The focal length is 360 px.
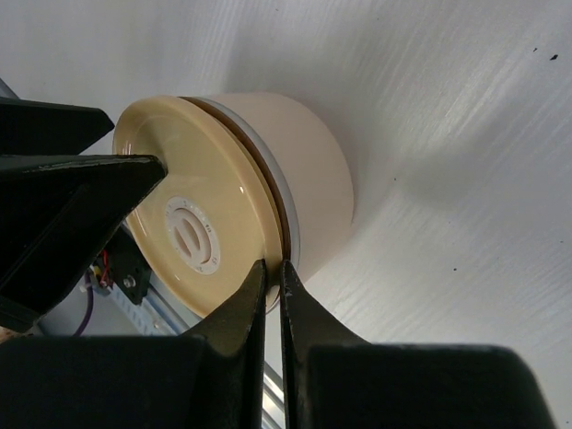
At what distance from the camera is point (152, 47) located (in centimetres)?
25.4

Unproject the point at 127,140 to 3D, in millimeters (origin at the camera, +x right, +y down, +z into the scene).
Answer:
(-76, -35, 171)

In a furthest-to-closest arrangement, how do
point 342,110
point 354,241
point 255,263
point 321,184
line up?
1. point 354,241
2. point 342,110
3. point 321,184
4. point 255,263

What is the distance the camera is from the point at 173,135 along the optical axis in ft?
0.496

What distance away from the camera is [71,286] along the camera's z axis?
0.149 meters

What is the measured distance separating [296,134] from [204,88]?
105 millimetres

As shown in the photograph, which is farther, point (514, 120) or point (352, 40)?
point (352, 40)

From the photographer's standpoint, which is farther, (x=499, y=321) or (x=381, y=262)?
(x=381, y=262)

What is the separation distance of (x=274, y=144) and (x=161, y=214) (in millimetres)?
76

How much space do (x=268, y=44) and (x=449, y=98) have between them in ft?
0.329

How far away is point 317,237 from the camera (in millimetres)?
160

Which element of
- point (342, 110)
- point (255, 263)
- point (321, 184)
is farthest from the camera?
point (342, 110)

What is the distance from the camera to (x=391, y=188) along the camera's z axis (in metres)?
0.180

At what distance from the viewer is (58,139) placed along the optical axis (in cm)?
19.4

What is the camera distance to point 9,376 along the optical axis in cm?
3.2

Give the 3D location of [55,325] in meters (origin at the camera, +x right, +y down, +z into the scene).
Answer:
(-0.378, 0.182, 0.581)

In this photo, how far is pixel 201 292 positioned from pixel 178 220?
4.1 centimetres

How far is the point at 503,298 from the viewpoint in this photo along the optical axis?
164 mm

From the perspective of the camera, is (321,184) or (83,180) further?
(321,184)

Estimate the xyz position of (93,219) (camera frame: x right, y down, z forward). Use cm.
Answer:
(-8.1, 0.2, 15.0)

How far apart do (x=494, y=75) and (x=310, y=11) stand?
0.297ft

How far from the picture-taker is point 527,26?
0.130 metres

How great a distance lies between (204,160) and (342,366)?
12.4 cm
